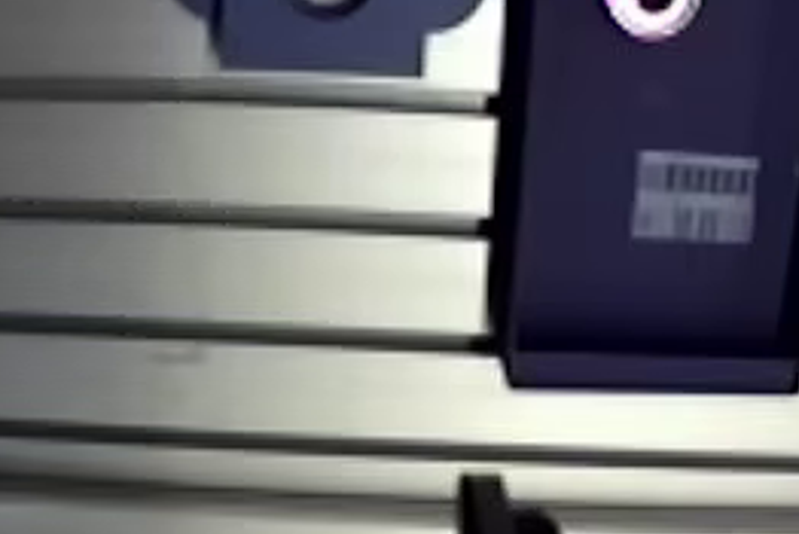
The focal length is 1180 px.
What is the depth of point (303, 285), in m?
0.472
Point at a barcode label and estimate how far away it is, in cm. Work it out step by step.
Location: (693, 190)
Endpoints: (692, 242), (697, 154)
Apparent span = √((697 - 692)² + (242 - 154)²) = 88 px
Actual span ≈ 3.6 cm
Depth = focal length · actual span / apparent span = 1180 · 3.6 / 88 = 48.3 cm
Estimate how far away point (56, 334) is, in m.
0.479
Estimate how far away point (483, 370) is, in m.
0.488
